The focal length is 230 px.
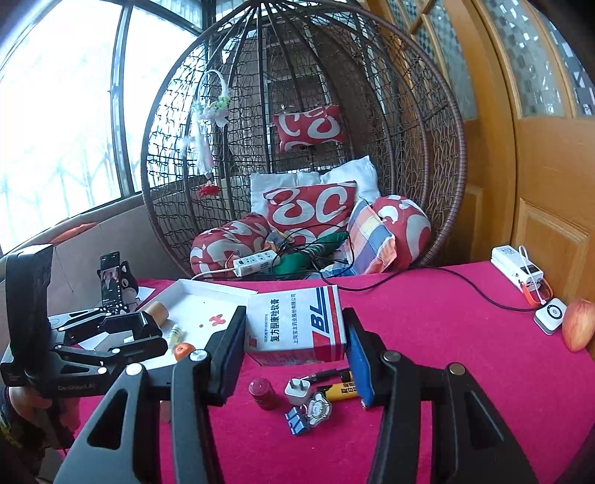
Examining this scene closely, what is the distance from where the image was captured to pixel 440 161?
525 millimetres

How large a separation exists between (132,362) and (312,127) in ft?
3.240

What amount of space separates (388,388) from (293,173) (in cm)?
104.9

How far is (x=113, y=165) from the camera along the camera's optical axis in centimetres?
70.6

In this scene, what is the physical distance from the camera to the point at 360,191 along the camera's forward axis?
866 mm

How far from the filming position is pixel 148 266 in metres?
0.763

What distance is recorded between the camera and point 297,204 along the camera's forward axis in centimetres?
90.2

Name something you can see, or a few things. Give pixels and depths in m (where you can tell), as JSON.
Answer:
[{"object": "white plug", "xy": [299, 390], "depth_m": 0.239}, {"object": "apple", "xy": [578, 324]}, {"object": "orange", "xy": [182, 350]}, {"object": "red jar", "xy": [262, 392], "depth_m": 0.231}, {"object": "tray", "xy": [200, 298], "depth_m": 0.517}]

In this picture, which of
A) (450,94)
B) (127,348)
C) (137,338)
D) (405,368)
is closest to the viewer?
(405,368)

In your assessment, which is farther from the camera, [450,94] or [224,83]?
[224,83]

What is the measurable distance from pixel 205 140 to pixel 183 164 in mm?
165

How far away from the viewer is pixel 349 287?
0.466 meters

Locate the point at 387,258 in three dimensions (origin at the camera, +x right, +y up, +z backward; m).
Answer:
(0.201, -0.014, -0.471)

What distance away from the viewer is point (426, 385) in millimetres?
60

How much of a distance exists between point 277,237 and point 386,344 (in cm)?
60.6

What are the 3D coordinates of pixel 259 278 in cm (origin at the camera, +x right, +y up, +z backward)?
(-9.7, -7.2, -61.3)

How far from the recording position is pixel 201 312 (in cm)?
46.2

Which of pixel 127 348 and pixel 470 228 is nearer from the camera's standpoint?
pixel 127 348
